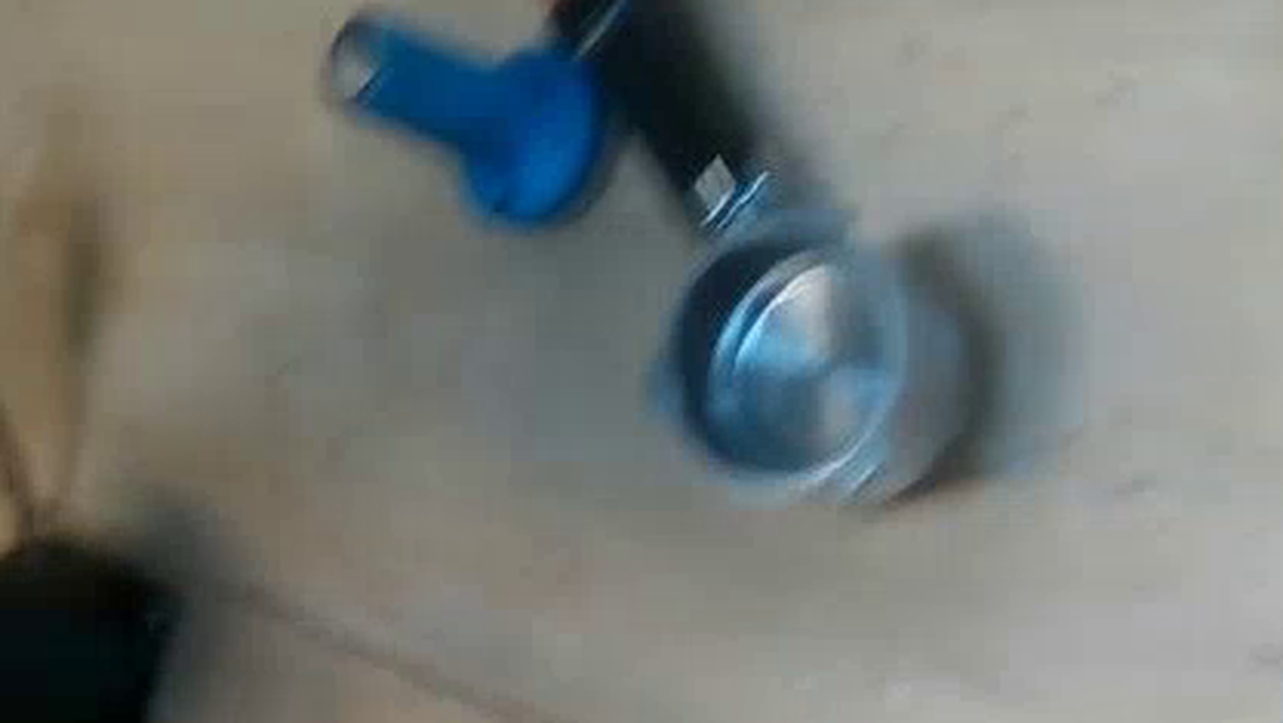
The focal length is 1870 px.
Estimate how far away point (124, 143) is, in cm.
65.8
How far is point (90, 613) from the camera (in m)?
0.557
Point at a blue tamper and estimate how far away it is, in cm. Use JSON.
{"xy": [481, 115], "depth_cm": 46.8}
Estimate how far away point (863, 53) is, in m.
0.437
